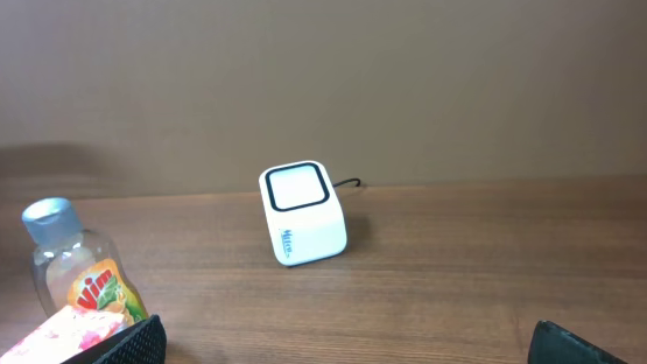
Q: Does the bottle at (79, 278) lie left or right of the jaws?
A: Pretty sure it's left.
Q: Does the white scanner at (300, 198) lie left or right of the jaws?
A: Pretty sure it's left.
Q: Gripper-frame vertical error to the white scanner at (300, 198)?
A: Move 4.7 inches down.
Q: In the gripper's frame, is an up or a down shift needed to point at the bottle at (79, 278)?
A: Shift down.
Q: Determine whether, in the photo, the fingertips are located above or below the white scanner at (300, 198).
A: The fingertips appear below the white scanner at (300, 198) in the photo.
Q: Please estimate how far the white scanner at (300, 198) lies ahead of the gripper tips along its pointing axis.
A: I'd say 13.7 inches.
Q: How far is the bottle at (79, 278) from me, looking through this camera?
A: The depth is 11.2 inches.
